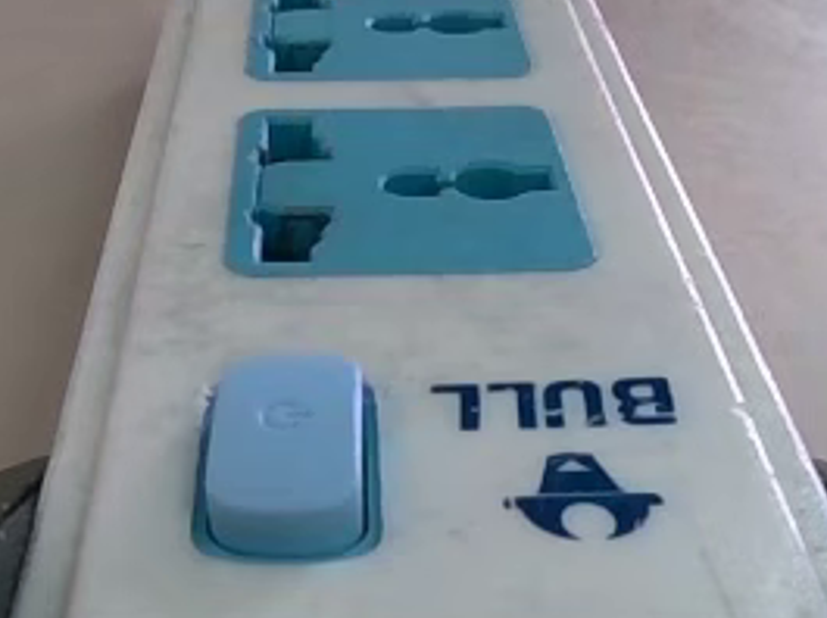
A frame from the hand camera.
After the wrist spins the camera 360 degrees about its viewing axis, where does the blue switch appear, left or right?
Options: left | right
=> left
With only a small cloth at hand, which would be easier to cover completely, the power strip or the blue switch?
Options: the blue switch | the power strip
=> the blue switch
Shooting from very close at one fixed distance, which of the power strip or the blue switch would need more photos stitched together to cover all of it?
Options: the power strip | the blue switch
=> the power strip
Swiping on a touchscreen showing this image from the power strip straight over to the blue switch, would the swipe go left or right?
Options: left | right
=> left
